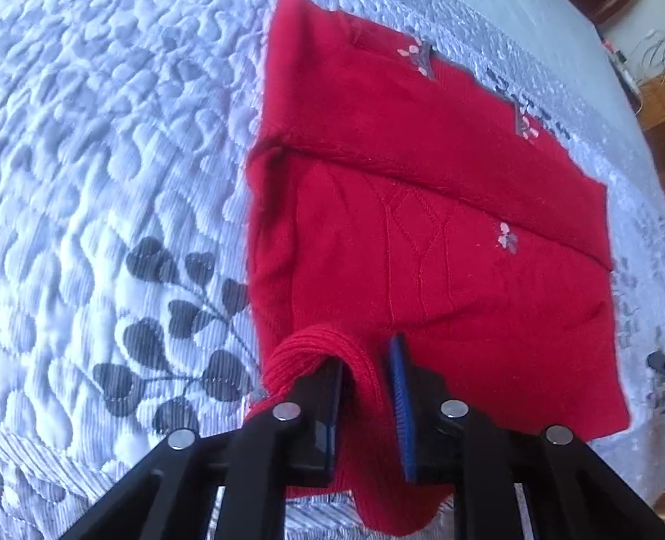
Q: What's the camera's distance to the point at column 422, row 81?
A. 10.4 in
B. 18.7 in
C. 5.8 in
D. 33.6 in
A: A
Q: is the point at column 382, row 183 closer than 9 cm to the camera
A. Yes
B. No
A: B
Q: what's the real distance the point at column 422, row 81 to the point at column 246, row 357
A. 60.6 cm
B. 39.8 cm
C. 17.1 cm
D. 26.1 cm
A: D
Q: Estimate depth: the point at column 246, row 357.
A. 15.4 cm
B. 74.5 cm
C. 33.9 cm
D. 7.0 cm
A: A
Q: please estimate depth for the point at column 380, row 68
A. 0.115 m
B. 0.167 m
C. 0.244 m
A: C
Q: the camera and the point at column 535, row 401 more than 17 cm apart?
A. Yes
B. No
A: A
